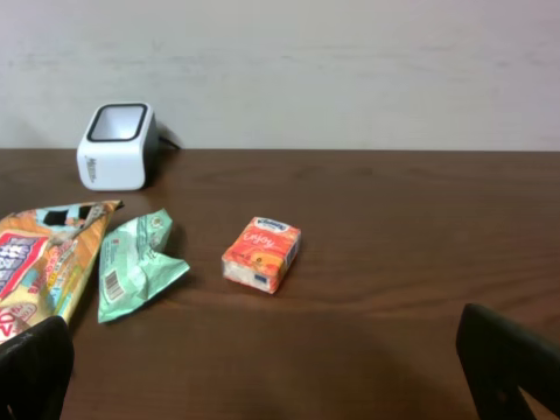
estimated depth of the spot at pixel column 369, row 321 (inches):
12.3
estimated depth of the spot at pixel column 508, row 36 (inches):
20.4
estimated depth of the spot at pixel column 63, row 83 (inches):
22.4
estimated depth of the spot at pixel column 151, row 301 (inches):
12.9
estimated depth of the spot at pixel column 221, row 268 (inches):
14.4
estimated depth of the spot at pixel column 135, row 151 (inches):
18.5
